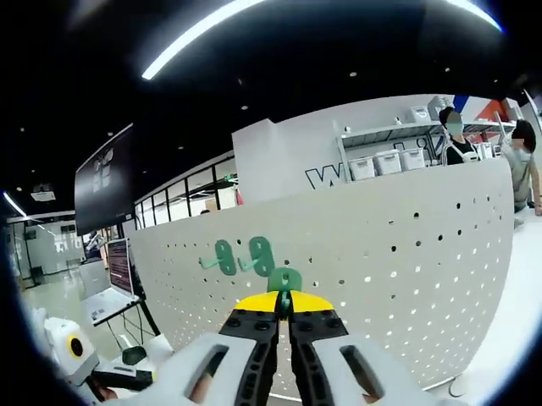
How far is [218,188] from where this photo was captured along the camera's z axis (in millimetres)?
3709

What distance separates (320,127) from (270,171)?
103.7 centimetres

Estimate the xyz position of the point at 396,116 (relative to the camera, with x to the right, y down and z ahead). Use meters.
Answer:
(1.721, -1.366, 2.004)

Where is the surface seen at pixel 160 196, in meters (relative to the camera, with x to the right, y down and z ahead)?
(-3.504, -0.324, 4.348)

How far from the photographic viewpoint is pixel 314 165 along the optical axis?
2573 millimetres

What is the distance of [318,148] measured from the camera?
2.528 m

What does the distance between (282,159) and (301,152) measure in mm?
310

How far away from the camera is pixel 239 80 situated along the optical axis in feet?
6.361

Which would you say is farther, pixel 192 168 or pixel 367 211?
pixel 192 168

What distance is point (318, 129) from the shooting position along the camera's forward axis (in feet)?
8.229

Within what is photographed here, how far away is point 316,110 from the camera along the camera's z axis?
2615 millimetres

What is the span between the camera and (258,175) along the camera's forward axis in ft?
9.101

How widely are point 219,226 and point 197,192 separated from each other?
13.825 feet

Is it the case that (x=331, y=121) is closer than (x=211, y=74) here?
No

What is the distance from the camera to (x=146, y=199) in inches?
179.98

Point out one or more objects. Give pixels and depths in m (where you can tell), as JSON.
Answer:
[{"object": "monitor", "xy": [103, 182]}, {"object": "green hook", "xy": [285, 281], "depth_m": 0.120}, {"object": "pegboard", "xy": [406, 254], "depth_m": 0.131}]

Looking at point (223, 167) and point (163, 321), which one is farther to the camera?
point (223, 167)

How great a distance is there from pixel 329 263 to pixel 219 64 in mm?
2438
